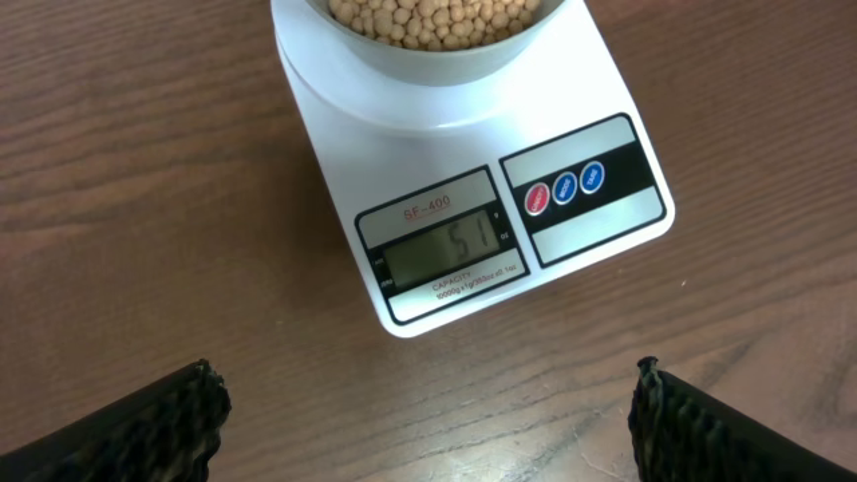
To line up with the display, the gripper must shift right.
Relative to the gripper, the scale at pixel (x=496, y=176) is on the right.
The displacement from the fingertips to the bowl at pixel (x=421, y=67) in the end-effector frame is 0.4 cm left, 5.9 cm up and 11.2 cm forward.
